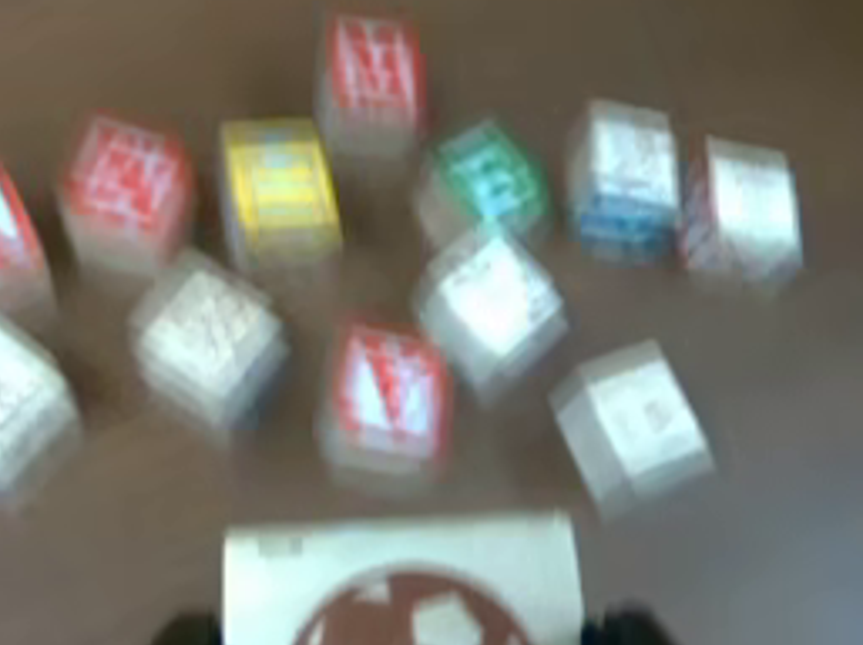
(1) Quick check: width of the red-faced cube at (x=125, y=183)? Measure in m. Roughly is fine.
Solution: 0.04 m
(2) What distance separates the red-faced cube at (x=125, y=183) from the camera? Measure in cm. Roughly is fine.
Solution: 33 cm
